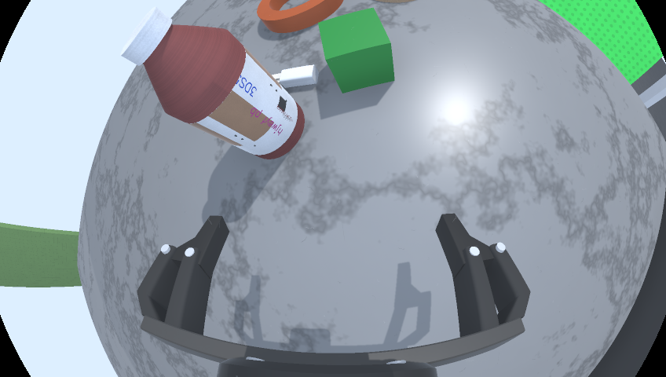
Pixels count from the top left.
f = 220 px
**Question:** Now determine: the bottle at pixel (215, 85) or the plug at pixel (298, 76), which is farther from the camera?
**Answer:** The plug

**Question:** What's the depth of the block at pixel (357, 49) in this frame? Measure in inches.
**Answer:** 5.2 in

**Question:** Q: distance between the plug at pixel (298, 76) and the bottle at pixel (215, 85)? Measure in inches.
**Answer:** 4.2 in

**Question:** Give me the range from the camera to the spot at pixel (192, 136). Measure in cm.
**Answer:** 23.8 cm

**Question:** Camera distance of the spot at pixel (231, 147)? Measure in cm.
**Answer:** 21.2 cm

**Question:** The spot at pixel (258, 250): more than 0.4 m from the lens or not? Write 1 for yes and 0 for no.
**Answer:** 0

